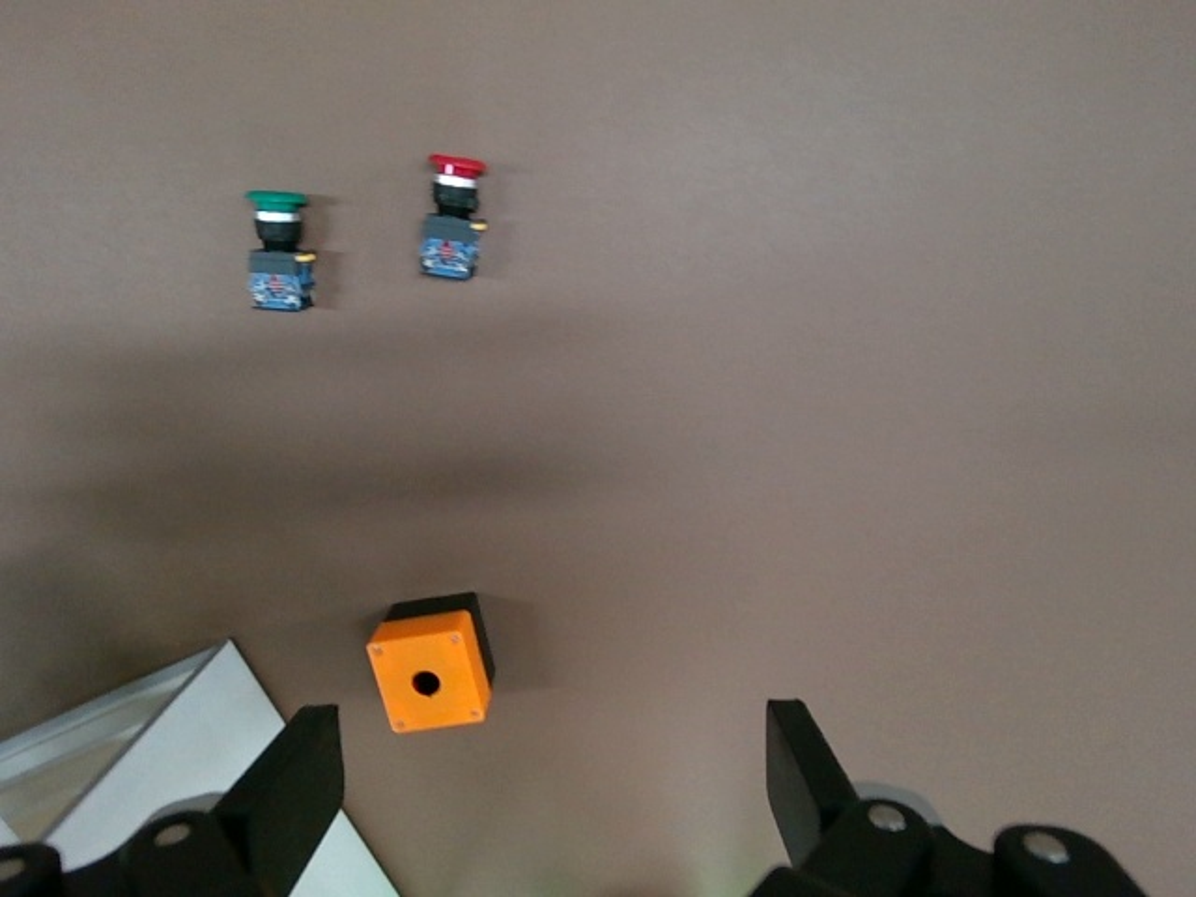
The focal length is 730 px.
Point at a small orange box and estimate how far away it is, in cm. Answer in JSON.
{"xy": [430, 649], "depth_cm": 52.8}
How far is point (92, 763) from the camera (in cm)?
49.0
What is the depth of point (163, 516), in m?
0.568
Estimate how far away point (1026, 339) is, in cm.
51.7
